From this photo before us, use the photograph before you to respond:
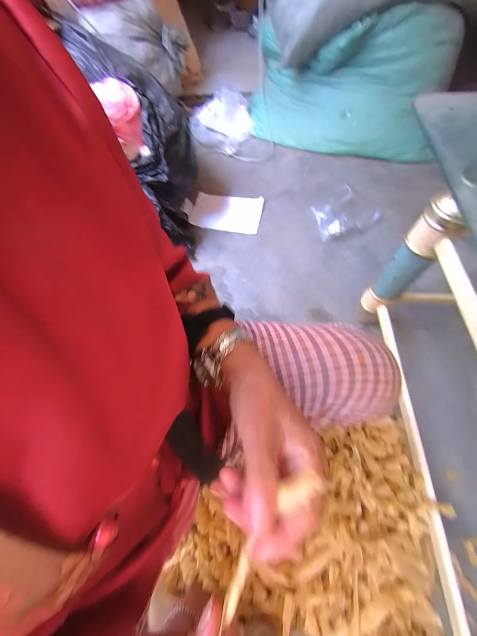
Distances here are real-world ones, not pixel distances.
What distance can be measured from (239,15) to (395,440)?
253.4 cm

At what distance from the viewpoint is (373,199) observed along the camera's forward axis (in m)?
0.96

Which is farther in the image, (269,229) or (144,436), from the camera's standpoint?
(269,229)

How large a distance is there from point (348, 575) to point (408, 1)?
5.239 ft

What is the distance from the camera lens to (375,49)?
891 mm

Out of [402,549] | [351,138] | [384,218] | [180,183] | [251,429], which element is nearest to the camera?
[251,429]

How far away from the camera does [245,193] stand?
1.13 meters

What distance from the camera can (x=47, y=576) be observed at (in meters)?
0.10

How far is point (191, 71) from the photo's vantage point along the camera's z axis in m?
1.39

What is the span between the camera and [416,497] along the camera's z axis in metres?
0.44

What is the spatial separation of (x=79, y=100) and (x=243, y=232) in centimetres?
87.8

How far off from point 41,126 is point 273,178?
115.1cm

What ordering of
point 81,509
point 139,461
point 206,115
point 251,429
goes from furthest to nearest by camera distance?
1. point 206,115
2. point 251,429
3. point 139,461
4. point 81,509

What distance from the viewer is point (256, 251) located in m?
0.87

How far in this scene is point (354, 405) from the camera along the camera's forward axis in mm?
233

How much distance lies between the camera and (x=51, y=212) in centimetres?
12.1

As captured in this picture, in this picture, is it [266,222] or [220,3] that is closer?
[266,222]

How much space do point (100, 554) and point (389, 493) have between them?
0.51 metres

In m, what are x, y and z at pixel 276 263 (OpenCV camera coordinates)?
(0.138, -0.197, 0.850)

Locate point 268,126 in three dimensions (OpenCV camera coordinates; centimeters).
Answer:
(15.2, -96.6, 118.8)

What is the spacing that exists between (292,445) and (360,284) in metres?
0.79

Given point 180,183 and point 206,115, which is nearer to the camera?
point 180,183

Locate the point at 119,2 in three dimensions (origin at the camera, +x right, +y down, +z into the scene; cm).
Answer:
(-45.8, -121.0, 90.4)
